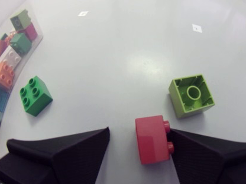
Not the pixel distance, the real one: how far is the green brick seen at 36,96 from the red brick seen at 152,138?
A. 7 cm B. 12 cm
B

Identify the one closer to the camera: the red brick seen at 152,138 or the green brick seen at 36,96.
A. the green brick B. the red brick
B

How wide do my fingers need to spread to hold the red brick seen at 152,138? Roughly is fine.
2 cm.

